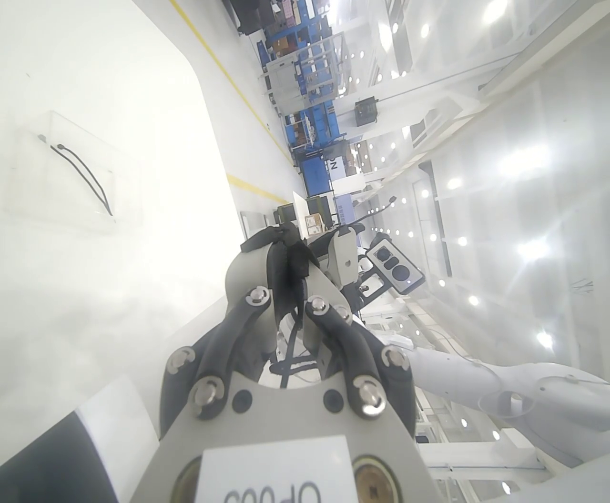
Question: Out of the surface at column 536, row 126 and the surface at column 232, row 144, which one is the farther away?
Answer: surface at column 536, row 126

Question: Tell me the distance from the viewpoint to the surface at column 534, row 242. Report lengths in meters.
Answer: 3.47

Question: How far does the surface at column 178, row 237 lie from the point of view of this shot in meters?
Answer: 0.39

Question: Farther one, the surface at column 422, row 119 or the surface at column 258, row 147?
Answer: surface at column 422, row 119

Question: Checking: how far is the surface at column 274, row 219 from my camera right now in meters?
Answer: 3.25

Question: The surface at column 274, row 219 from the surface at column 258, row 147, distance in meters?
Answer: 1.11

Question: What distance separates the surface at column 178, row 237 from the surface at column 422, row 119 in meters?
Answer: 6.33

